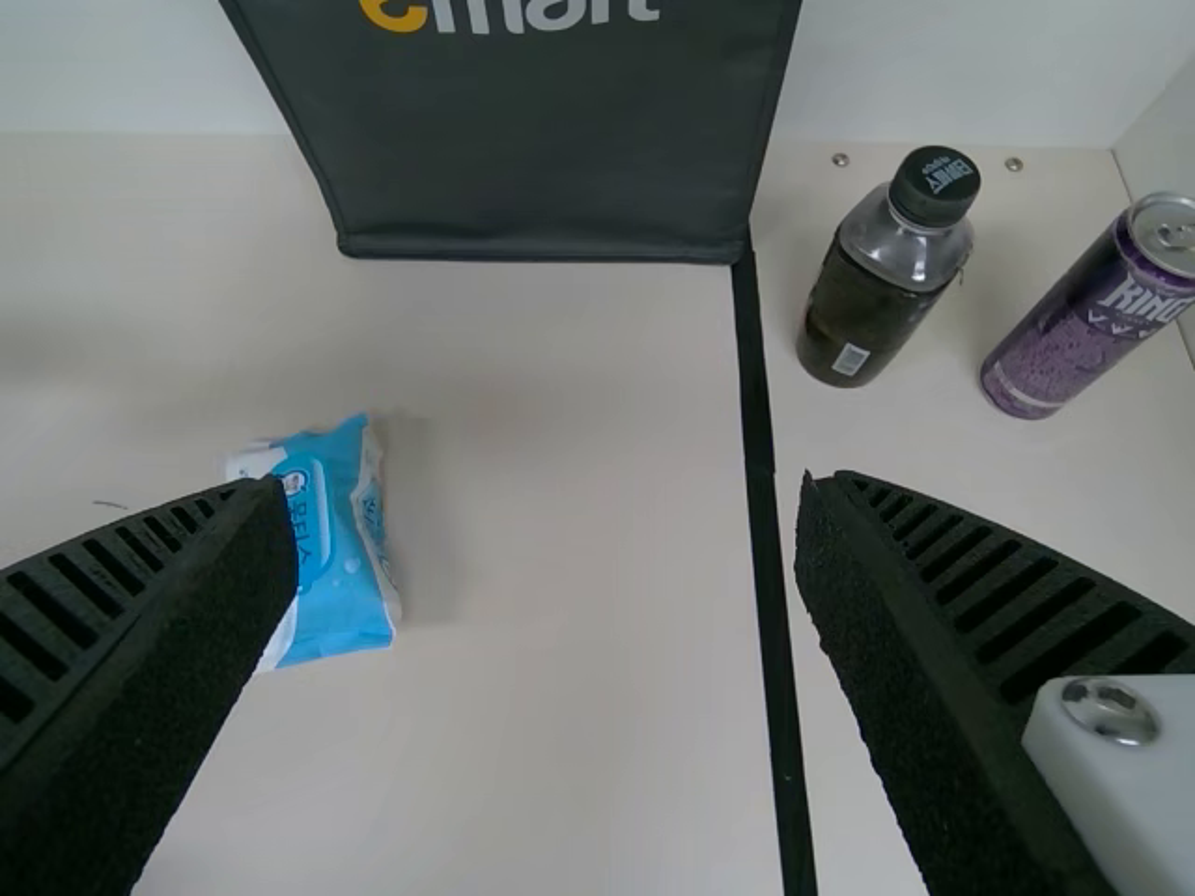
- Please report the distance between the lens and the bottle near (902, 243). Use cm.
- 38.3 cm.
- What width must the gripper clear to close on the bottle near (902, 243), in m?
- 0.066 m.
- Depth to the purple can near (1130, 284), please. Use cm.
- 37.1 cm.
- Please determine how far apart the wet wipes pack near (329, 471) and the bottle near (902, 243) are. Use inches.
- 13.3 in.
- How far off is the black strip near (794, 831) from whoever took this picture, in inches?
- 15.2 in.
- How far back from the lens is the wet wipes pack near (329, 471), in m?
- 0.418 m.
